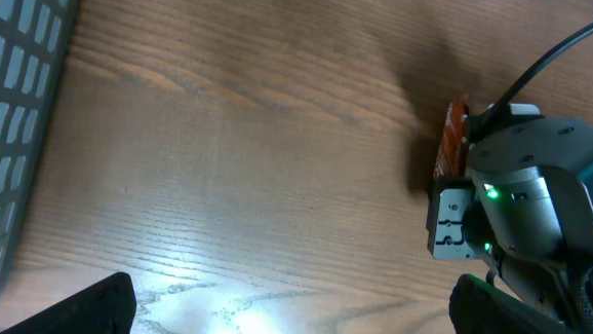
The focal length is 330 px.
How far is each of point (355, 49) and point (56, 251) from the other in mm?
353

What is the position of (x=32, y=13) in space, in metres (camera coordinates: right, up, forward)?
(-0.181, 0.105, 0.225)

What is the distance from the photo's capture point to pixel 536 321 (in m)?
0.067

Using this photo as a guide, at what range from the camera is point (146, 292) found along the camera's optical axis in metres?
0.318

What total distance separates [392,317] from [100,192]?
0.336m

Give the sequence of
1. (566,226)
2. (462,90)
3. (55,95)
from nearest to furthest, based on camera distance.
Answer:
(566,226), (55,95), (462,90)

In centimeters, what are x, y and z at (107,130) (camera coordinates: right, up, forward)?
(-17.7, 3.4, 30.6)

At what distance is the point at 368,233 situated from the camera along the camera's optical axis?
367 mm

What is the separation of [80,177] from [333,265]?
266 millimetres

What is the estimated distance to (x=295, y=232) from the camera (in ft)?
1.146

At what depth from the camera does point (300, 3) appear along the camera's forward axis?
341 millimetres

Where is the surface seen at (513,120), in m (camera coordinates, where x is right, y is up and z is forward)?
(0.164, 0.035, 0.254)

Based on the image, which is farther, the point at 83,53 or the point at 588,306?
the point at 83,53

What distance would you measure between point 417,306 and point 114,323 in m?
0.371

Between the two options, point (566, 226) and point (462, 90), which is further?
point (462, 90)

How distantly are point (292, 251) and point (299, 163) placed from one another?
92mm

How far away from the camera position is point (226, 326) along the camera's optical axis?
33.6cm

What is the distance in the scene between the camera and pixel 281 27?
338 mm

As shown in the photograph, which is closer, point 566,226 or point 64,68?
point 566,226

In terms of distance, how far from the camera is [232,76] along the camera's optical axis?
0.329 metres

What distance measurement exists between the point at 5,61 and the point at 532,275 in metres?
0.352

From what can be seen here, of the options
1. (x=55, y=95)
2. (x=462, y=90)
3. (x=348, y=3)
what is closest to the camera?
(x=55, y=95)

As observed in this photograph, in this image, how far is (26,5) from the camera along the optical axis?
0.706 ft
